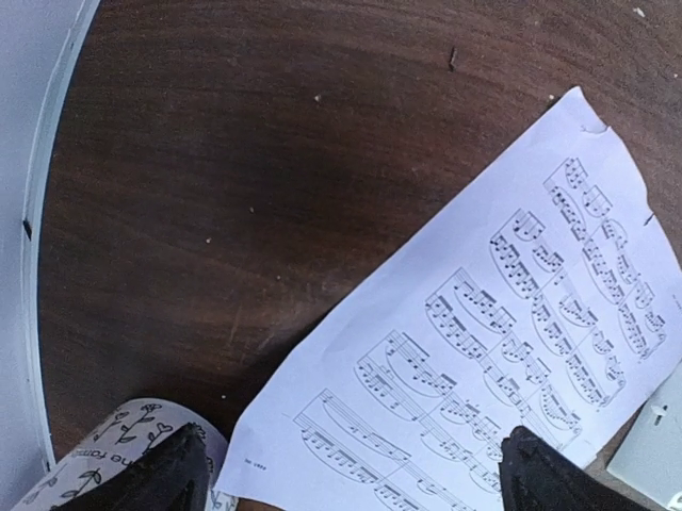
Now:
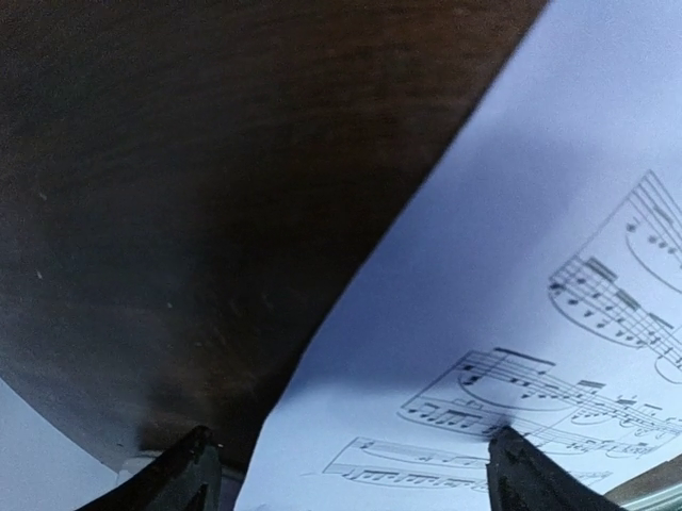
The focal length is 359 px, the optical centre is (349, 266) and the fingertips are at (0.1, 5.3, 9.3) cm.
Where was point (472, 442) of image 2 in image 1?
[384, 416]
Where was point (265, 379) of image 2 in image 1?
[290, 334]
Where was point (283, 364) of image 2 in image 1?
[307, 324]
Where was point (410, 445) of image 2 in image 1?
[350, 408]
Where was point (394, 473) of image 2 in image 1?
[331, 443]
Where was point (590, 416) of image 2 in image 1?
[451, 413]
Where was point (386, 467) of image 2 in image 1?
[328, 433]
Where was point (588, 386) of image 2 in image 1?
[447, 381]
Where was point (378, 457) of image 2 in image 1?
[328, 417]
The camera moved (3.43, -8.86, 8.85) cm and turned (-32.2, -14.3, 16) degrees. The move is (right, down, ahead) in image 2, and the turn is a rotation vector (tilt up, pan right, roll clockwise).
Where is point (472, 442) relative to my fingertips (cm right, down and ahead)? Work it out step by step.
Match in image 1: (384, 416)
Lens distortion: noticeable, but triangulation still works here
Without the rotation = (384, 416) rotated by (32.2, 14.3, -16) degrees = (488, 181)
Disparity in y = 181 − 442 = -261 px
Pixels from centre = 181 − 266 = -85 px
Depth = (focal length × move down − pixels from centre × move ahead) / disparity = (359 × (-8.86) − (-85) × 8.85) / (-261) = (-3180.74 − (-752.25)) / (-261) = -2428.49 / (-261) = 9.3 cm
Right of the camera ≈ 3.6 cm
Down from the camera ≈ 5.2 cm
From the fingertips = (right, down, depth) − fingertips = (3.6, 5.2, 9.3) − (0.1, 5.3, 9.3) = (3.5, -0.1, 0.0) cm
Would the fingertips close on that exact spot? maybe
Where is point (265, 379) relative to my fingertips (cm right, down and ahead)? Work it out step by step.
Match in image 1: (290, 334)
Lens distortion: small
Without the rotation = (290, 334) rotated by (32.2, 14.3, -16) degrees = (373, 128)
Disparity in y = 128 − 379 = -251 px
Pixels from centre = 128 − 266 = -138 px
Depth = (focal length × move down − pixels from centre × move ahead) / disparity = (359 × (-8.86) − (-138) × 8.85) / (-251) = (-3180.74 − (-1221.3)) / (-251) = -1959.44 / (-251) = 7.8 cm
Right of the camera ≈ -1.9 cm
Down from the camera ≈ 2.6 cm
From the fingertips = (right, down, depth) − fingertips = (-1.9, 2.6, 7.8) − (0.1, 5.3, 9.3) = (-2.0, -2.7, -1.5) cm
Would the fingertips close on that exact spot? no
